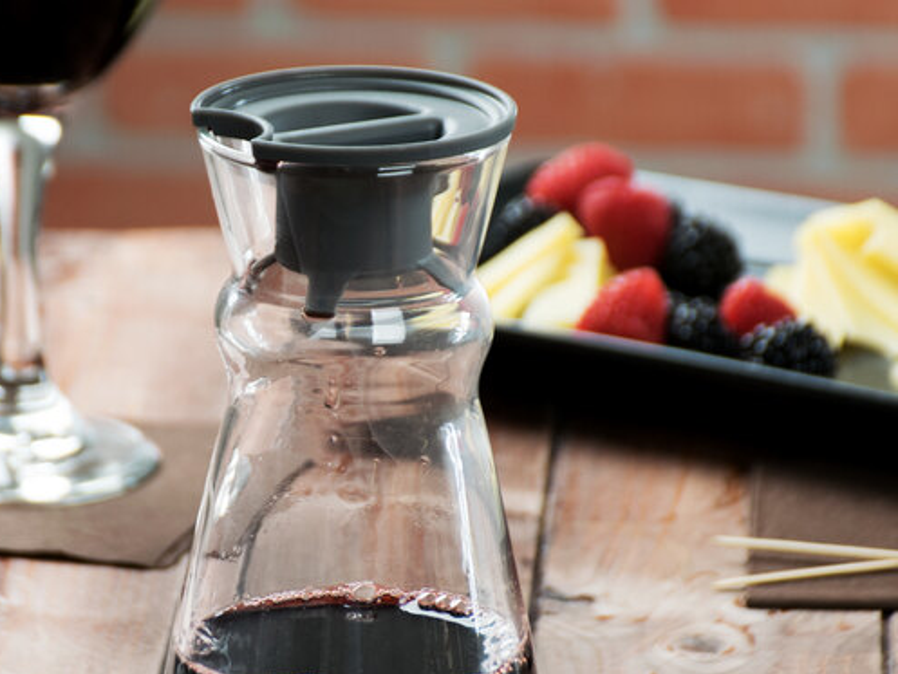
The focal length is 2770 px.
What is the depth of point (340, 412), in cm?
52.5
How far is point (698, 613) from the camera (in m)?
0.67
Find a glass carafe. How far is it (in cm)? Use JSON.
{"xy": [351, 575], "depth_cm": 53.0}
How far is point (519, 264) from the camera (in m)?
0.83
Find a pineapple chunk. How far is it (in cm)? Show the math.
Pixel: (528, 264)
Opposite edges: (492, 300), (573, 219)
Apparent span = √((573 - 492)² + (300 - 219)²) = 115 px
Physical span ≈ 3.4 cm
Depth = focal length × physical span / apparent span = 2770 × 3.4 / 115 = 81.9 cm
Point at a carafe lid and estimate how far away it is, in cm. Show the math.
Pixel: (356, 114)
Opposite edges: (194, 114), (512, 118)
Apparent span = √((512 - 194)² + (118 - 114)²) = 318 px
Physical span ≈ 5.9 cm
Depth = focal length × physical span / apparent span = 2770 × 5.9 / 318 = 51.4 cm
